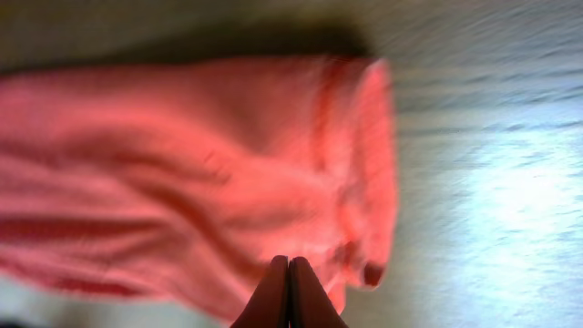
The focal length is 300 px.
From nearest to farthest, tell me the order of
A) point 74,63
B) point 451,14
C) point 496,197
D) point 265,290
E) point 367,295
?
point 265,290 → point 451,14 → point 496,197 → point 74,63 → point 367,295

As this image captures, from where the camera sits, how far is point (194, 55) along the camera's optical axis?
123 millimetres

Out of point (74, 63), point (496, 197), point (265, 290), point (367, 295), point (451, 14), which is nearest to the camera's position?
point (265, 290)

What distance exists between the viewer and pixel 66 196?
0.184 metres

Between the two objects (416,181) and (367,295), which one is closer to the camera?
(416,181)

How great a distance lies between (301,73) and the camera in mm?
108

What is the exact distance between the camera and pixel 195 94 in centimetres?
12.4

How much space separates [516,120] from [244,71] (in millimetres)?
100

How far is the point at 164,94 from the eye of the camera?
12.8 cm

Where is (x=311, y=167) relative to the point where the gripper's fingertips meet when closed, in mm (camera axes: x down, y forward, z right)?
(-33, 27, 9)

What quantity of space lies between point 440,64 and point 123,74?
131 mm

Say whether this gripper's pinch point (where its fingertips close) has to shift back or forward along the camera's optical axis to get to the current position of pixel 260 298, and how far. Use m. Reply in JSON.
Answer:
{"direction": "back", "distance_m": 0.030}

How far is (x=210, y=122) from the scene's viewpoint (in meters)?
0.127

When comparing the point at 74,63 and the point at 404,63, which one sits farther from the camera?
the point at 74,63

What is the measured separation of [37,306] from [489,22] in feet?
1.778

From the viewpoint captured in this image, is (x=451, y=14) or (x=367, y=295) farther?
(x=367, y=295)

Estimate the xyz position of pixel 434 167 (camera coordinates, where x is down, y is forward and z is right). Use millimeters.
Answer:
(2, 121, 60)

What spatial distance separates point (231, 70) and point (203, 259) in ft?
0.381

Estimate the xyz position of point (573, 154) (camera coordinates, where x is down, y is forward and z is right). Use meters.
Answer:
(-0.003, 0.103, 0.100)

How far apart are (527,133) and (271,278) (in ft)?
0.334

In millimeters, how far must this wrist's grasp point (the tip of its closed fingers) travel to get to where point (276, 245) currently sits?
66

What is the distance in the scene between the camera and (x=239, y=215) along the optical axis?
157mm

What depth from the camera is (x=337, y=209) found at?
13.7 cm

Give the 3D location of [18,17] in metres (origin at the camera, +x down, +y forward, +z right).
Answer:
(-0.068, 0.138, -0.127)

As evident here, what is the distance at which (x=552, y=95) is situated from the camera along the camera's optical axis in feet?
0.313

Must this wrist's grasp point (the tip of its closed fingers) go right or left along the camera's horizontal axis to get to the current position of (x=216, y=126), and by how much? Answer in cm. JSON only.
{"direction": "left", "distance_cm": 3.1}

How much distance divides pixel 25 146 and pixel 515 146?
245 mm
